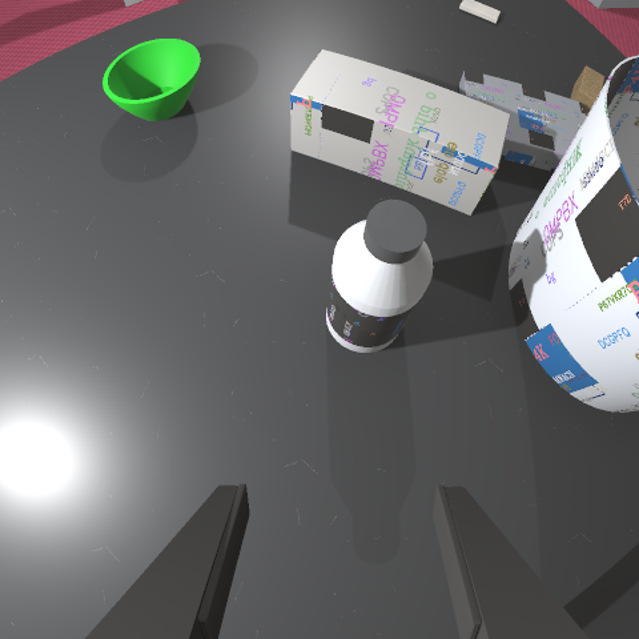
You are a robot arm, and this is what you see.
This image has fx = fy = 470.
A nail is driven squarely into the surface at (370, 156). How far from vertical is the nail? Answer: 90°
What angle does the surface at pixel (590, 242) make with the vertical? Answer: 4°
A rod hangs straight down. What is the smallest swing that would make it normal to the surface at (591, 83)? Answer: 0°
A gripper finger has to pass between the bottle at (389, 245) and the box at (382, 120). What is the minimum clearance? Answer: 92 mm
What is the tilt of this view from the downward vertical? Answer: 19°
